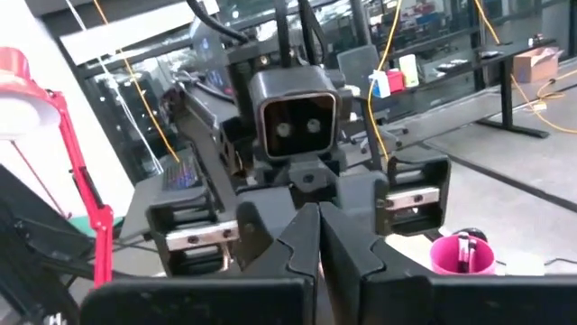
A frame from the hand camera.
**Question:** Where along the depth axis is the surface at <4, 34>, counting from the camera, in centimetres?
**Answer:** Somewhere near 267.9 cm.

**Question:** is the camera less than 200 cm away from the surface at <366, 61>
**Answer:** no

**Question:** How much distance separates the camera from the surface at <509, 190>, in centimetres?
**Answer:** Looks like 198.4 cm.

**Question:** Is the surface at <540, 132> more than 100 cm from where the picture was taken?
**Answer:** yes

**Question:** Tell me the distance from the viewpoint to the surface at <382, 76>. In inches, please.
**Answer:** About 83.4 in.

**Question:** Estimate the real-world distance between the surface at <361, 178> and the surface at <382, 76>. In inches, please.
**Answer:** Somewhere around 84.3 in.

